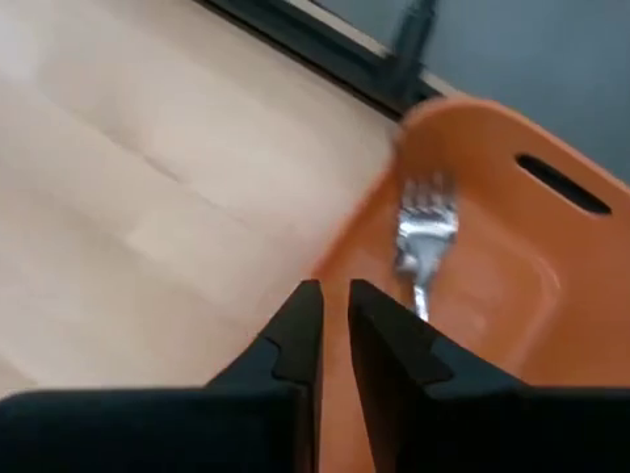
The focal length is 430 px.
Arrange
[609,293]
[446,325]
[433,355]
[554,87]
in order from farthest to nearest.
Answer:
[554,87]
[446,325]
[609,293]
[433,355]

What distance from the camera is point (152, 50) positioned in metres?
0.255

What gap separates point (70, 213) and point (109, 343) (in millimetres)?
80

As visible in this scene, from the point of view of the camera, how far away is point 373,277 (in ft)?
0.798

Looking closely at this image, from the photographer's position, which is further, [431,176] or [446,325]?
[446,325]

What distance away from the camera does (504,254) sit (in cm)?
24.6

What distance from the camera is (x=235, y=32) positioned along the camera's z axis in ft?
0.842

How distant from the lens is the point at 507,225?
0.797 feet

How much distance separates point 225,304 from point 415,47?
0.571 ft

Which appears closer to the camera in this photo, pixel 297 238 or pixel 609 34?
pixel 297 238

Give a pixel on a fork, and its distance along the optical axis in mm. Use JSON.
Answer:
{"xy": [424, 243], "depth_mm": 203}

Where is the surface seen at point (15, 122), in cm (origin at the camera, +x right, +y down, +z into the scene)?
(-18.4, -6.9, 24.8)

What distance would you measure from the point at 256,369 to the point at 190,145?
21.1 centimetres

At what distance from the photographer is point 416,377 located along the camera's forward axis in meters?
0.063

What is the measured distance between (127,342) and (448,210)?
0.187 metres

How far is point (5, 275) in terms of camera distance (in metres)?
0.239

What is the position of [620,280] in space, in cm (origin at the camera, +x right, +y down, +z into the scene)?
(13.8, 2.0, 20.1)

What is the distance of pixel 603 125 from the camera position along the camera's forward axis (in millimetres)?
260
